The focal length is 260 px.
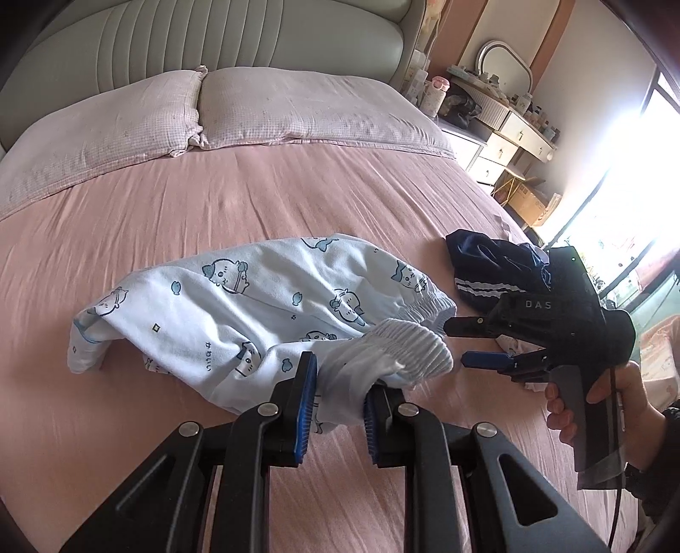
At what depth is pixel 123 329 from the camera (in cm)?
11.6

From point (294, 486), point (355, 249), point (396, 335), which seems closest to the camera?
point (396, 335)

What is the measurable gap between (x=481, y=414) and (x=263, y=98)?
0.629 metres

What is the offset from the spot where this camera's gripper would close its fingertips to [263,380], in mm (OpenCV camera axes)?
(-46, 23, 24)

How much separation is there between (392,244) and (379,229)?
0.099ft

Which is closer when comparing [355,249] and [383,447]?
[383,447]

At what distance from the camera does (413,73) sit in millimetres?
723

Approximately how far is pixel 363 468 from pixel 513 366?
162 mm

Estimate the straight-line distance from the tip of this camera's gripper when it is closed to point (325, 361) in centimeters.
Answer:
1.8

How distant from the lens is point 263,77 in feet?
1.531

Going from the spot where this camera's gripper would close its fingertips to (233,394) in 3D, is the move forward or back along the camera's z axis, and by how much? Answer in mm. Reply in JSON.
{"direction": "forward", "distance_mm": 26}

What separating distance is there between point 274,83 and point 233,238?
0.481 m

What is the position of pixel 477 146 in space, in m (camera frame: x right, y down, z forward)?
(0.650, -0.660, 0.946)

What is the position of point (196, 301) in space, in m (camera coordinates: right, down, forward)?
(-0.093, 0.008, 0.156)

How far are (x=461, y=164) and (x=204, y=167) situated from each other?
3.668 ft

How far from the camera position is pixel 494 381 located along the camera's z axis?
0.253 meters

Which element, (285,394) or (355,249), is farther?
(355,249)

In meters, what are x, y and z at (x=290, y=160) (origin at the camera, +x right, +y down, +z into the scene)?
(-0.078, -0.222, 0.408)

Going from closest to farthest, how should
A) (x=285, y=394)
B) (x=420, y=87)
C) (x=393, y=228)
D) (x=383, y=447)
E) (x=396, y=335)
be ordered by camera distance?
(x=383, y=447), (x=285, y=394), (x=396, y=335), (x=393, y=228), (x=420, y=87)

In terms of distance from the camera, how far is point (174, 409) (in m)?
0.157

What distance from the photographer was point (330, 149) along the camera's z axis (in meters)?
0.464

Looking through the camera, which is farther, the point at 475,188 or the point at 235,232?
the point at 475,188

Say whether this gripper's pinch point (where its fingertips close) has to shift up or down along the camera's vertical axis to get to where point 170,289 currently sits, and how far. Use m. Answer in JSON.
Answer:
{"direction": "up", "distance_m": 0.035}

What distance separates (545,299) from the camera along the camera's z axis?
0.495ft

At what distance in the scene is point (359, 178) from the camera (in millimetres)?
422

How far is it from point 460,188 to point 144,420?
26.33 inches

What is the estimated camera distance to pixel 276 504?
0.139 m
